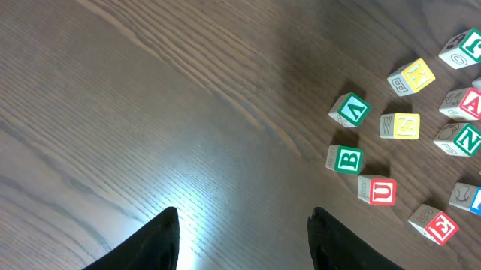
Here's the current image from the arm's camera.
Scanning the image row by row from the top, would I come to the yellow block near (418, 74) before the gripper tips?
yes
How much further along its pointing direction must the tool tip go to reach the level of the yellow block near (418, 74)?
21.3 centimeters
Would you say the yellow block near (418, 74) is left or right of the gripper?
right
